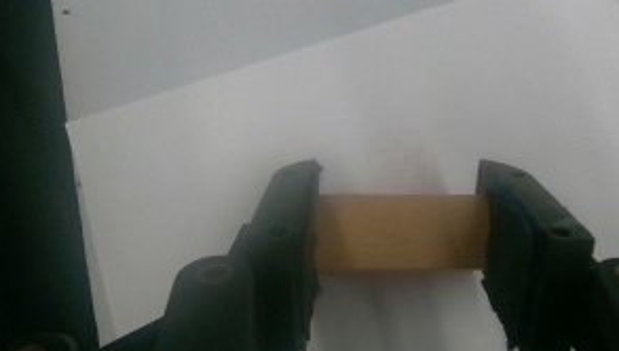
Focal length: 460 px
**Question:** the depth at the wooden block located at 400,231?
**Answer:** 3.3 in

**Question:** Estimate the camera's range to the paper located at 569,91.
**Answer:** 4.6 in

**Question:** is the point at 83,157 more distant from the lens than the point at 372,252
Write 1 for yes and 0 for no.
**Answer:** 1

**Question:** Distance from the point at 41,278 to the paper located at 569,91?
**Answer:** 5.7 in

**Question:** depth check: the point at 39,155 vs the point at 345,201, which is farther
**Answer:** The point at 39,155

**Question:** The point at 110,214 — depth?
**Answer:** 4.8 in

**Question:** Depth to the point at 224,56, please.
**Answer:** 5.1 in

